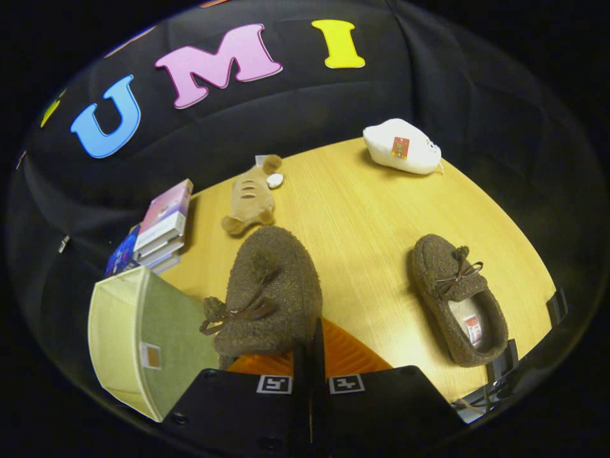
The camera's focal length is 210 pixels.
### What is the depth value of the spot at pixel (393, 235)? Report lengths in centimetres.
35.2

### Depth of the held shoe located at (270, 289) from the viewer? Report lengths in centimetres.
13.2

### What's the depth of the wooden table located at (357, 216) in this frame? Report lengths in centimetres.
41.0

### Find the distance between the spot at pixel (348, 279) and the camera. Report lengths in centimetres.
31.6

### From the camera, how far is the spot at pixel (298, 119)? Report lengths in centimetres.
63.5

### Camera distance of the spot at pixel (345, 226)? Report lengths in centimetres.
39.8

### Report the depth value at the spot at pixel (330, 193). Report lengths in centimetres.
48.8

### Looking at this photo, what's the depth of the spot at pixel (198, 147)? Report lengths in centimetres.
60.5

